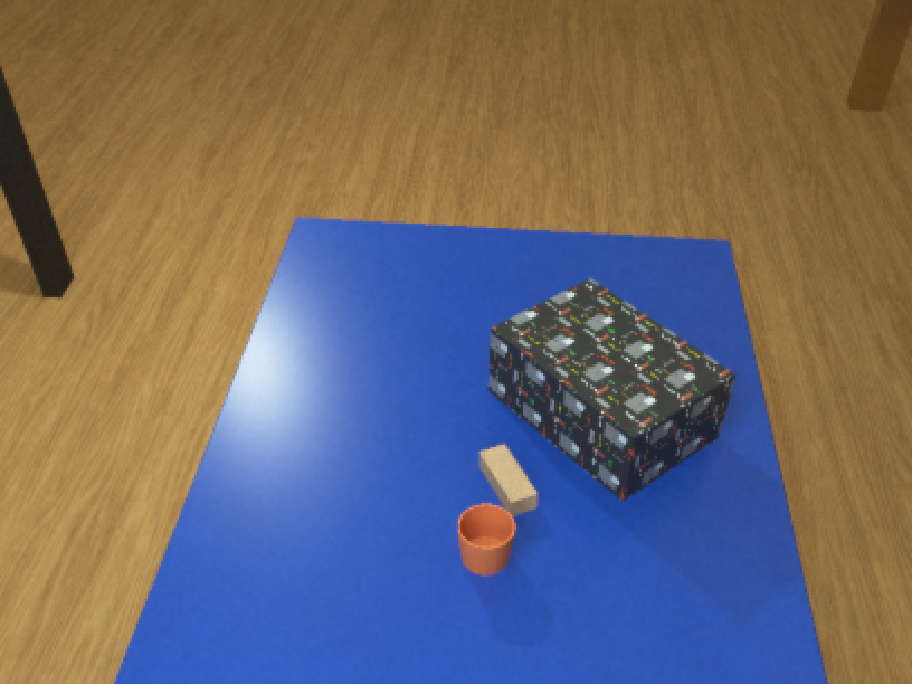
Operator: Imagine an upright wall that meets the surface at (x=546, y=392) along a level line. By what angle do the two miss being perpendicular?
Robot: 90°
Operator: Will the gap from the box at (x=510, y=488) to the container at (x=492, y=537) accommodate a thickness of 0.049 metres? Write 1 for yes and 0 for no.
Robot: 0
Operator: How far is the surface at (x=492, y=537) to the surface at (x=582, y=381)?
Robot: 0.172 metres
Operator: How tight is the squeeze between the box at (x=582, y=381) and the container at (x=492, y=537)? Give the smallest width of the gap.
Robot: 0.119 metres
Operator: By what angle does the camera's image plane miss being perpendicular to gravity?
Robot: 51°
